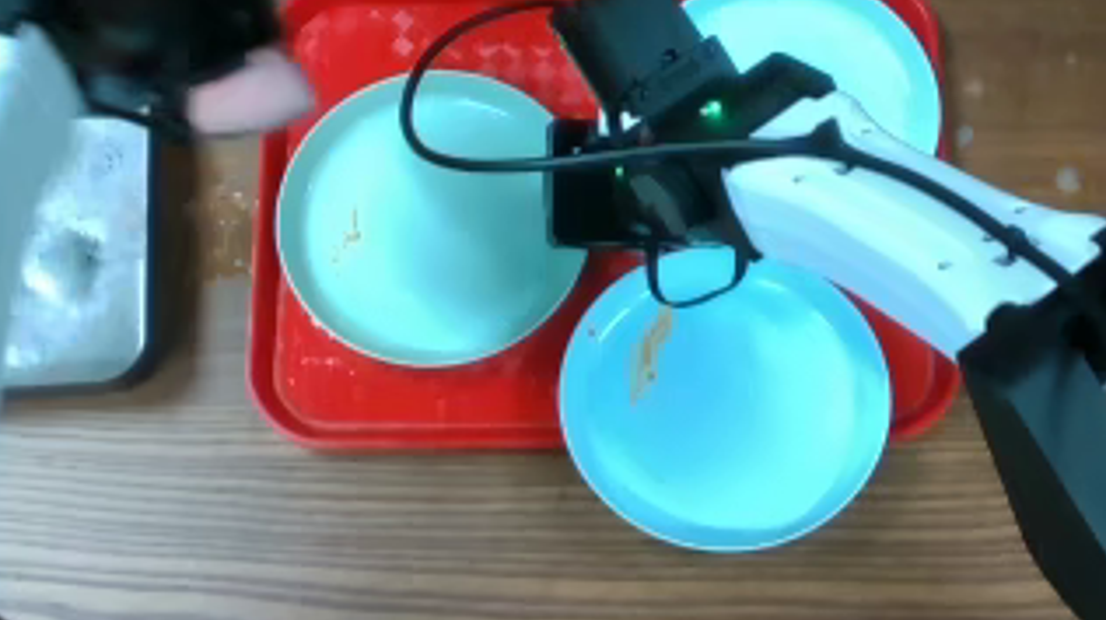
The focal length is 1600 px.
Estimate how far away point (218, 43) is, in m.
0.681
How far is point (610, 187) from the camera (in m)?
0.821
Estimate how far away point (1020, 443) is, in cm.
50.6
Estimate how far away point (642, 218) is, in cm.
81.1
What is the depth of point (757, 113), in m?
0.667
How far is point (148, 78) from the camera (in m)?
0.686
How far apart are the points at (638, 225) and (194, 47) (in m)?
0.249
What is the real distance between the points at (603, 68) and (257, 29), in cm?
16.1
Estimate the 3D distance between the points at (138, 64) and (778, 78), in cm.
26.4
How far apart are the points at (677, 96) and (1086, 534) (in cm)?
30.6
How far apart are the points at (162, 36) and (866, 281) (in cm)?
29.6
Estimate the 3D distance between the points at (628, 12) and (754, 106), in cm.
8.8
